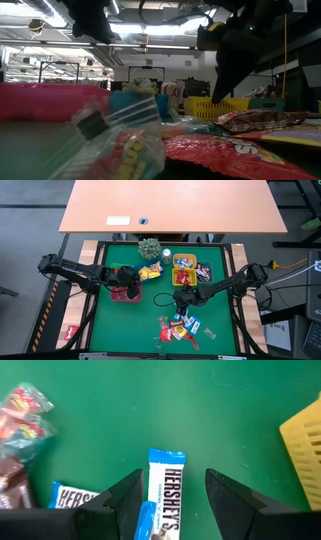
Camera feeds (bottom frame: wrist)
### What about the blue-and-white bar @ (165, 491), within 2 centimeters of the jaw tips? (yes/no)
No.

